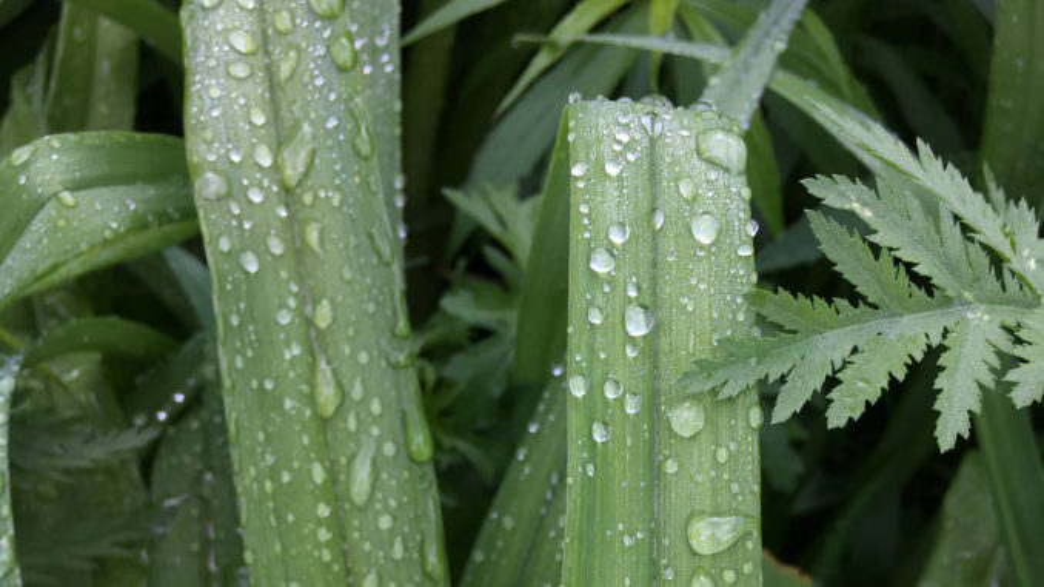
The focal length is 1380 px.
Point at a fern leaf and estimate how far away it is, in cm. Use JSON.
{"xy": [966, 373], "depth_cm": 16.2}
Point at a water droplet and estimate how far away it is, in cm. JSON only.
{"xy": [362, 472], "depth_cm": 18.7}
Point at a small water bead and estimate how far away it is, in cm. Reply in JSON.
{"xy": [716, 532], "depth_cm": 17.3}
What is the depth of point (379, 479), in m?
0.188
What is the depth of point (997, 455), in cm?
21.9
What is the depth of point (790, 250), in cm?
25.0
